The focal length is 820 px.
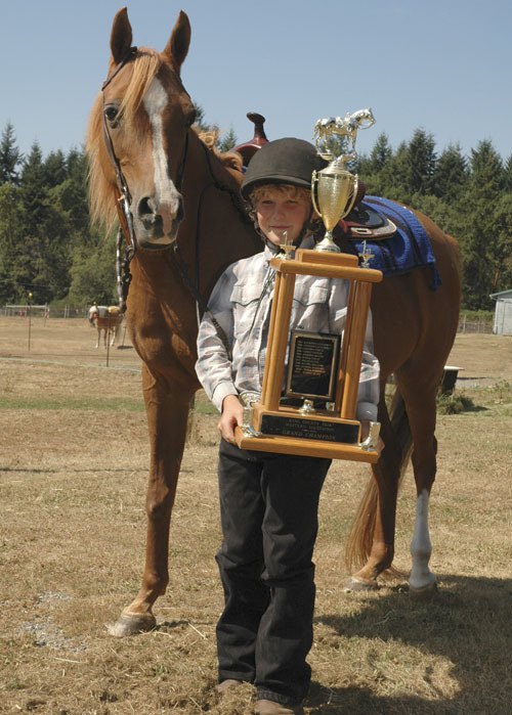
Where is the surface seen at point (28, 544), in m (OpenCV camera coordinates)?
(-1.36, 1.12, 4.90)

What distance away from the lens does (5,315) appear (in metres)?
44.2

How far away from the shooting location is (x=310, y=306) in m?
2.72

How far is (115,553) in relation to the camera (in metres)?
4.83

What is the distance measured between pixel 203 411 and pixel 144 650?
26.9 ft

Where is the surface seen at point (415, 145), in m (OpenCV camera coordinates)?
(14.00, -18.64, 72.06)

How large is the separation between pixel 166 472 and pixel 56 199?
6799 cm

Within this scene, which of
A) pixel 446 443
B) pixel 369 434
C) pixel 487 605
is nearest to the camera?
pixel 369 434

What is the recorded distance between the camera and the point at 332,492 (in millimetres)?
6738

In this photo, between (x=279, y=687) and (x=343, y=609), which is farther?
(x=343, y=609)

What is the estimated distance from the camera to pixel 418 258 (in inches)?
170

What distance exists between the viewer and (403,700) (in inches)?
124

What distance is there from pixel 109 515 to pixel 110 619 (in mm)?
1864

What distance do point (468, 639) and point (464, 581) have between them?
907 mm

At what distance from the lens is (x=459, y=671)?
11.4ft

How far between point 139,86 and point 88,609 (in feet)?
7.93

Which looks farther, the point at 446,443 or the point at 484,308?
the point at 484,308

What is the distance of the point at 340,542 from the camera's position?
5.38 metres

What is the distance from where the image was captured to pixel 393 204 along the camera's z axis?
4852mm

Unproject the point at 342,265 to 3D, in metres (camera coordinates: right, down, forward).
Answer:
(0.27, -0.29, 2.58)

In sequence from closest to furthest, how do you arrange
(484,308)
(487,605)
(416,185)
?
1. (487,605)
2. (484,308)
3. (416,185)

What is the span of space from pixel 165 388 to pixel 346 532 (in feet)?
7.71

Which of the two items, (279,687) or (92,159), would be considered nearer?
(279,687)
